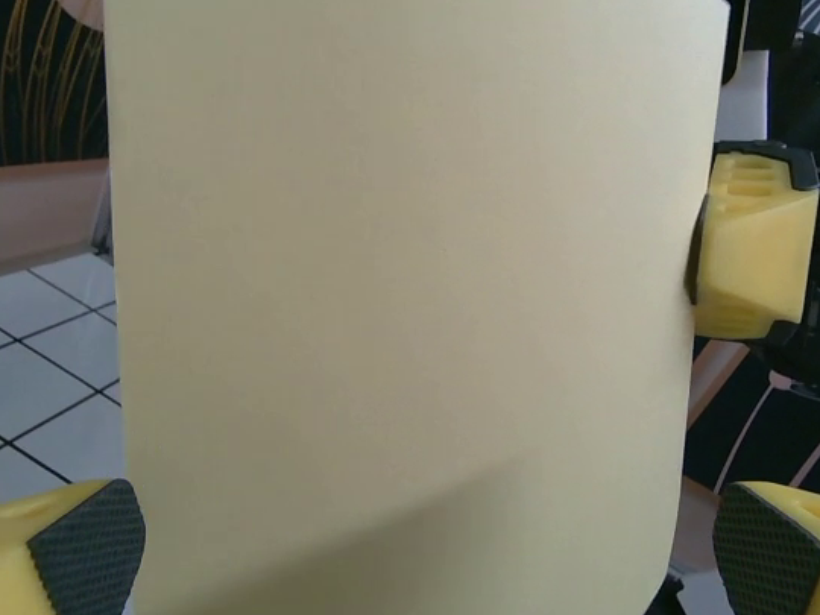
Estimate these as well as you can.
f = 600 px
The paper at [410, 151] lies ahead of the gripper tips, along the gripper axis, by 2.6 cm.
